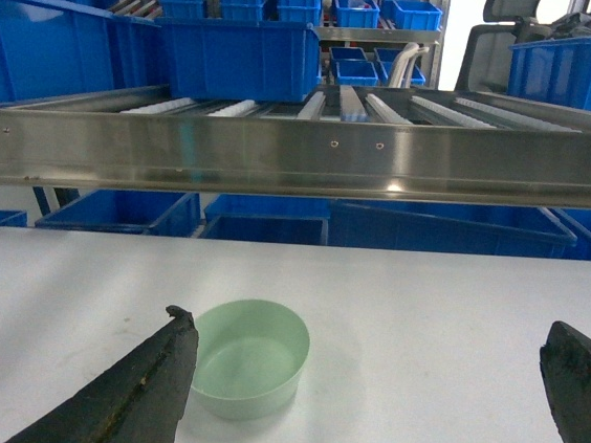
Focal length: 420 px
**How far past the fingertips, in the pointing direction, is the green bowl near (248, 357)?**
22 centimetres

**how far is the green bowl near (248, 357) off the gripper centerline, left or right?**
Left 10 centimetres

